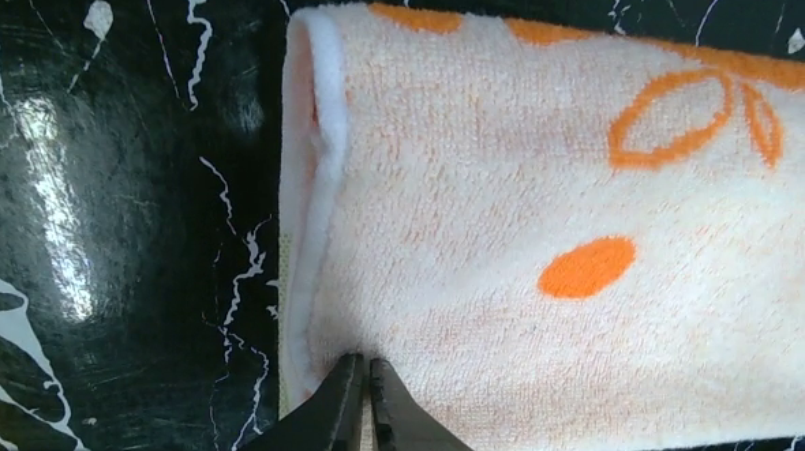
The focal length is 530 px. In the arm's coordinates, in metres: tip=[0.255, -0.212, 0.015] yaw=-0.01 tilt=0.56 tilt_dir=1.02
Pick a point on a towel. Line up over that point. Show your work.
Towel: pixel (542, 215)
Spot straight below the gripper: (363, 374)
Offset right in the picture ≈ 0.046 m
Offset up in the picture ≈ 0.044 m
Picture right, in the arm's axes = (cos(yaw), sin(yaw)) = (cos(-0.01), sin(-0.01)) = (1.000, -0.010)
Picture up, in the arm's axes = (-sin(yaw), cos(yaw)) = (0.010, 1.000)
Move = offset right × picture right + offset up × picture up = 0.046 × (1.000, -0.010) + 0.044 × (0.010, 1.000) = (0.046, 0.044) m
New position = tip + move = (0.255, -0.212) + (0.046, 0.044) = (0.301, -0.168) m
Distance to move = √(0.046² + 0.044²) = 0.064 m
Lined up to begin with (within 0.02 m)? 0.064 ≥ 0.02, so no
